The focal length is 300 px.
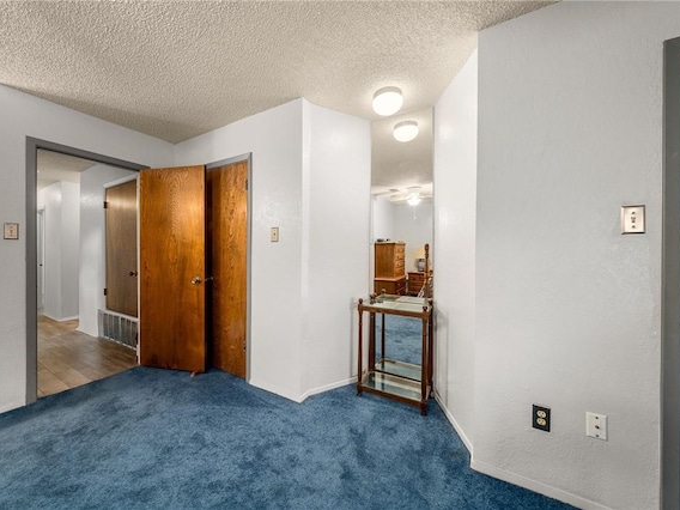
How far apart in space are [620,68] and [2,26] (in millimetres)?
2977

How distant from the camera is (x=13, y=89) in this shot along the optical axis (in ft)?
6.66

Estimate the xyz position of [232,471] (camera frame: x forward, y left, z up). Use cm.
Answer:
(153, 57, -113)

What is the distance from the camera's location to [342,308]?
8.33 ft

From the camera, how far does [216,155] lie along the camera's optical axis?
280cm

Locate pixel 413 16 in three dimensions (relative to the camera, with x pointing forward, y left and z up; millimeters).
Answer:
(1506, -356, 1180)

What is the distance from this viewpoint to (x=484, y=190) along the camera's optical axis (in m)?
1.62

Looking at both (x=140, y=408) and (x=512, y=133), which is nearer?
(x=512, y=133)

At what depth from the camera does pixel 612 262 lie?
1367 mm

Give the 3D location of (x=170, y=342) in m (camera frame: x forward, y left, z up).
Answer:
(2.78, 1.63, -0.84)

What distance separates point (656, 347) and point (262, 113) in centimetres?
277

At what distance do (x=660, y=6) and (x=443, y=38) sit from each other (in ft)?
2.75

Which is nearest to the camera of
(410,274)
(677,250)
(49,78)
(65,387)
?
(677,250)

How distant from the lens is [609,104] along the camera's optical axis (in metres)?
1.37

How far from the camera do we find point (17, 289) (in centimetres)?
204

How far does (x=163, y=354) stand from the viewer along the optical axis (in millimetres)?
2788

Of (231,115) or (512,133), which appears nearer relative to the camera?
(512,133)

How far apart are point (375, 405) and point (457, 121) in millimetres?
2046

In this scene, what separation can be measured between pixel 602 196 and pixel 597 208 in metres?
0.05

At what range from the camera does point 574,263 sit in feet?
4.68

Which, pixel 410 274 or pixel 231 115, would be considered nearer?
pixel 231 115

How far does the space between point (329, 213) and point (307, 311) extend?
809 millimetres

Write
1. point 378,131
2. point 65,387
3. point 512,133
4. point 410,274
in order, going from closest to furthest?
point 512,133 < point 65,387 < point 378,131 < point 410,274
